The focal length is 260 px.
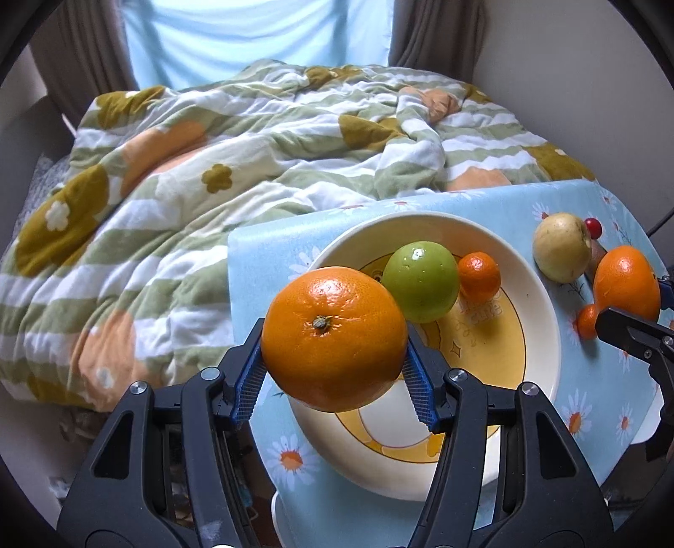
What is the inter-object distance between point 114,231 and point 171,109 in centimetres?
34.3

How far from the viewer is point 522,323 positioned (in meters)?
0.17

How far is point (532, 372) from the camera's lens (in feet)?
0.46

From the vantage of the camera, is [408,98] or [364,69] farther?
[364,69]

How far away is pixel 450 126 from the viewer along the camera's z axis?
2.252ft

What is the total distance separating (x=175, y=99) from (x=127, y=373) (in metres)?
0.65

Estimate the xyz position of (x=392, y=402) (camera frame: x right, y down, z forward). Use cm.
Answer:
(3.7, 9.3, 14.5)

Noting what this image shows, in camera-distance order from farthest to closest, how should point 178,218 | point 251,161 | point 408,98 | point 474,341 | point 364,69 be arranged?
point 364,69 > point 408,98 > point 251,161 > point 178,218 > point 474,341

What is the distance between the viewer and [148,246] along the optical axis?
423 millimetres

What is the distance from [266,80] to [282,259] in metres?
0.87

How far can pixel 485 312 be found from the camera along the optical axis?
0.18m

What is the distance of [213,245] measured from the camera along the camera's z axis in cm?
43.5

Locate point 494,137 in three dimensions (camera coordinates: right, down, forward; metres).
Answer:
(0.515, -0.389, 0.662)

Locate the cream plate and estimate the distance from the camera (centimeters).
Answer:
(541,337), 14.6 centimeters

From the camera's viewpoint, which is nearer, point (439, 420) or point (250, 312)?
point (439, 420)

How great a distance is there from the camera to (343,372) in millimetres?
75

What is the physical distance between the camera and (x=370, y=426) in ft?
0.45

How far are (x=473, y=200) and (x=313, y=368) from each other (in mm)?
256
